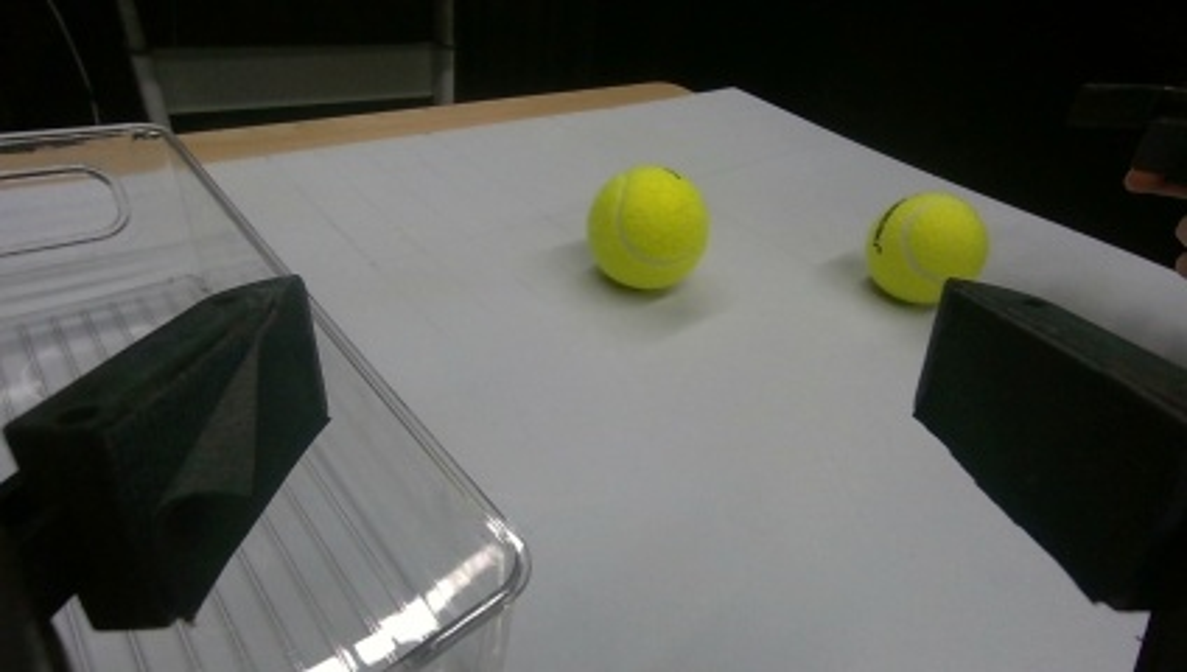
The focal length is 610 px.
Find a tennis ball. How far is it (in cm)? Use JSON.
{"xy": [648, 217], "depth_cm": 30.5}
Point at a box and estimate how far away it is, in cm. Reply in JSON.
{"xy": [373, 581], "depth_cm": 18.9}
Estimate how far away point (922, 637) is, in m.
0.204
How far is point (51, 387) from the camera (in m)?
0.231
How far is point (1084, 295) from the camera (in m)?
0.425
